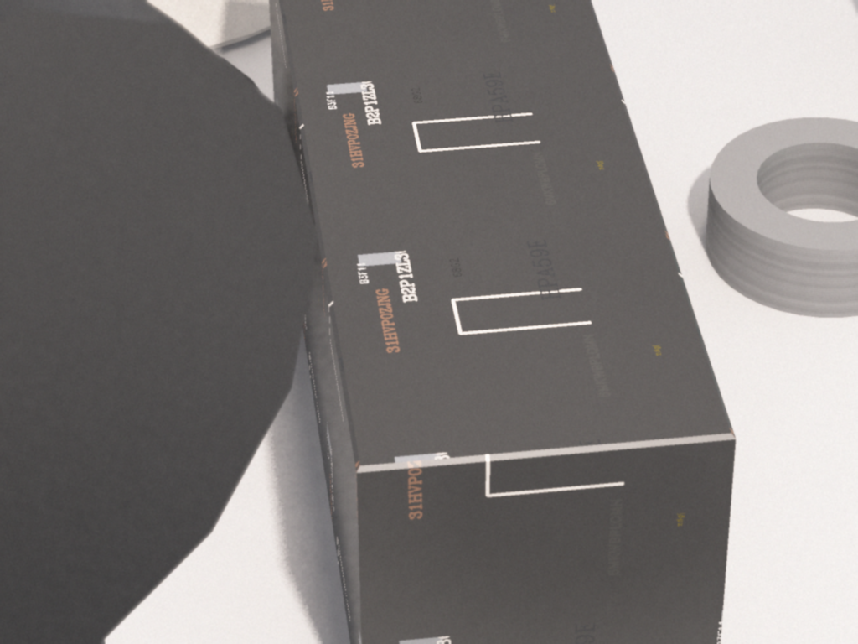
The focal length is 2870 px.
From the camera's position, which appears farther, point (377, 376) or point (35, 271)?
point (377, 376)

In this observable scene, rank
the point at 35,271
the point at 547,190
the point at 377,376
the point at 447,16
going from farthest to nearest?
the point at 447,16 > the point at 547,190 > the point at 377,376 > the point at 35,271

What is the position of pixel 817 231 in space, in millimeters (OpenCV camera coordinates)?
(87, -20, 645)

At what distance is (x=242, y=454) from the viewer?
14.29 inches

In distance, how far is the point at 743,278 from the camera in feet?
2.148

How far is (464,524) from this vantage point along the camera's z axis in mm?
517

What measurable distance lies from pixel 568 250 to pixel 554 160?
31 mm

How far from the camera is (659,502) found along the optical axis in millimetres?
520

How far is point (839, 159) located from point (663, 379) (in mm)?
166

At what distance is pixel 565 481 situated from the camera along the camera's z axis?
514mm

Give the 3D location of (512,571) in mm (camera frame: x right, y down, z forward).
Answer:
(15, 46, 526)

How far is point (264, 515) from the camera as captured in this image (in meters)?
0.599

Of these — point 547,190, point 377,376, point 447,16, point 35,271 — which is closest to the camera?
point 35,271

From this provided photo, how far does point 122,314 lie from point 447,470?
0.179 m

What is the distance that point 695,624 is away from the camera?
540 millimetres

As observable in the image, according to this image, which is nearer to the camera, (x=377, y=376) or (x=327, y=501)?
(x=377, y=376)

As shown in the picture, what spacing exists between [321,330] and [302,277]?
0.223 m

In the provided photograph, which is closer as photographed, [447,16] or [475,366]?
[475,366]

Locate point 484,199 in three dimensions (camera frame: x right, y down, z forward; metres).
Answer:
(0.011, -0.024, 0.571)

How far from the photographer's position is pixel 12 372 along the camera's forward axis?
32.9 cm

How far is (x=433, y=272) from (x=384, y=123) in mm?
52

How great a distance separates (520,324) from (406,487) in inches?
1.81

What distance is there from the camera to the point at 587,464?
512 mm
